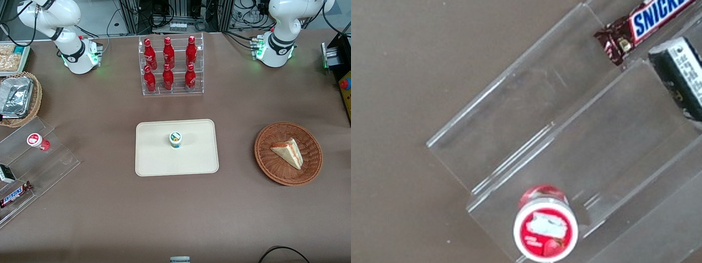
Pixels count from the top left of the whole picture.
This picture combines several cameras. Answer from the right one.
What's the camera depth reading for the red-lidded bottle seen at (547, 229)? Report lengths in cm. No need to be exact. I'd estimate 39 cm.
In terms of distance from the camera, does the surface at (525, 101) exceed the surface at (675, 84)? Yes.
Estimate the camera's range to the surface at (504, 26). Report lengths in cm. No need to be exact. It's 55 cm away.
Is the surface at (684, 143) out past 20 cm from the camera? Yes.
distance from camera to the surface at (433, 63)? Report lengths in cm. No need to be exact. About 56 cm from the camera.
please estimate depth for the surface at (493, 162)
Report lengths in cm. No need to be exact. 57 cm, roughly.
